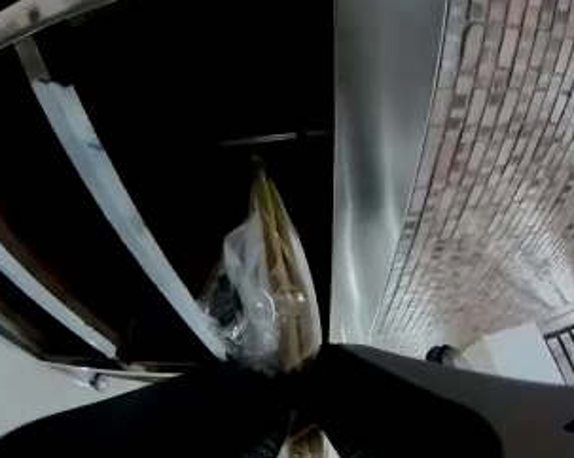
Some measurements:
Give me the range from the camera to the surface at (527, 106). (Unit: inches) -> 26.7 in
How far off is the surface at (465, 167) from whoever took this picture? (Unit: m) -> 0.853 m
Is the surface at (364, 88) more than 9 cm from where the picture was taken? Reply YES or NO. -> YES
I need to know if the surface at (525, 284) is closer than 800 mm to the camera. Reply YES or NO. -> NO
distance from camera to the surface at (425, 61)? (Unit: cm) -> 16.9 cm
